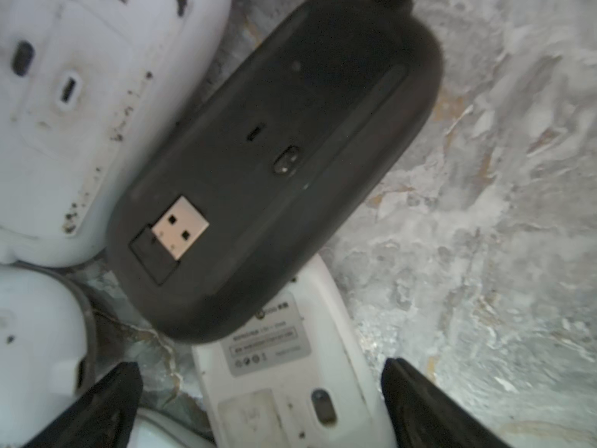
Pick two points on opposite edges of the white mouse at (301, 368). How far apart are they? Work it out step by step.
Actual span: about 5.3 cm
Endpoints: (203, 400), (361, 350)
Span in pixels = sqrt((361 - 203)^2 + (400 - 350)^2) = 166 px
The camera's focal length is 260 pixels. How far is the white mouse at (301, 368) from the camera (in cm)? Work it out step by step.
Depth = focal length * actual span / span in pixels = 260 * 5.3 / 166 = 8.3 cm
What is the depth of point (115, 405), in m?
0.08
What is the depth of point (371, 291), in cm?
10.9
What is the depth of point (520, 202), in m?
0.11
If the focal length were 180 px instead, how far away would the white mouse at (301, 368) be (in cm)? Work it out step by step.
Depth = focal length * actual span / span in pixels = 180 * 5.3 / 166 = 5.7 cm
